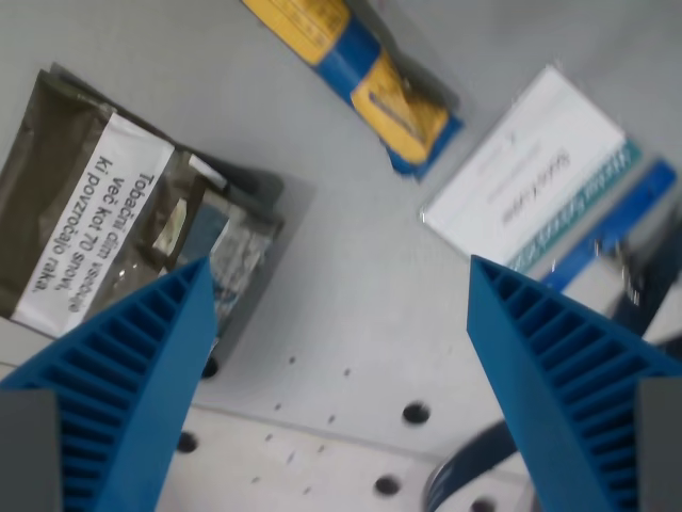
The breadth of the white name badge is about 3 inches.
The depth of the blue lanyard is 14 inches.
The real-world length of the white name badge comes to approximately 4 inches.
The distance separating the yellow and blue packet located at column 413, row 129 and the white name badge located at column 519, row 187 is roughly 3 inches.
